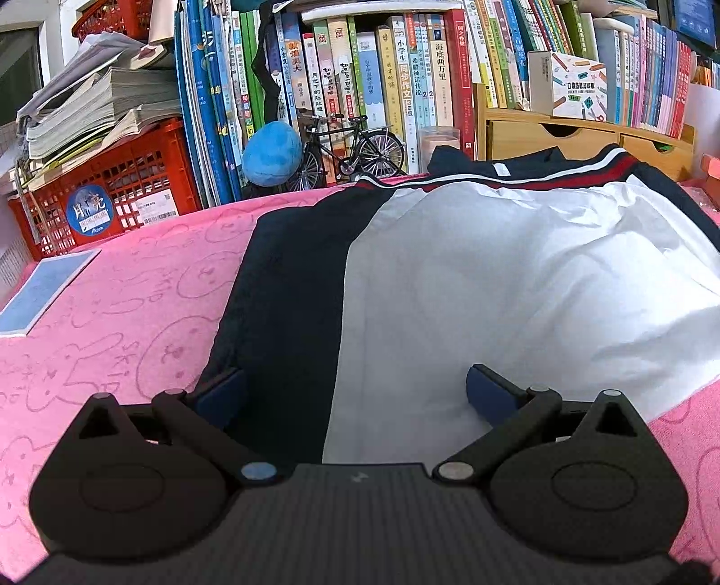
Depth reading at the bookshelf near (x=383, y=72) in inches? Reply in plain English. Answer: Close to 14.3 inches.
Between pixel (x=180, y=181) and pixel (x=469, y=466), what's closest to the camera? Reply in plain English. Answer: I'd say pixel (x=469, y=466).
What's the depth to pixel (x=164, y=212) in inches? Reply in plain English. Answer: I'd estimate 14.5 inches.
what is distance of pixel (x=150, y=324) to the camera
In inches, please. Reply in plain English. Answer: 8.5 inches or so.
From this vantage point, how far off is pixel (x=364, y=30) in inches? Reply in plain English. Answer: Around 13.2 inches.
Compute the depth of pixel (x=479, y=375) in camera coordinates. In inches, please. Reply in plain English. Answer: Roughly 4.6 inches.
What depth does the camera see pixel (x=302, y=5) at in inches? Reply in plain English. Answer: The depth is 11.2 inches.
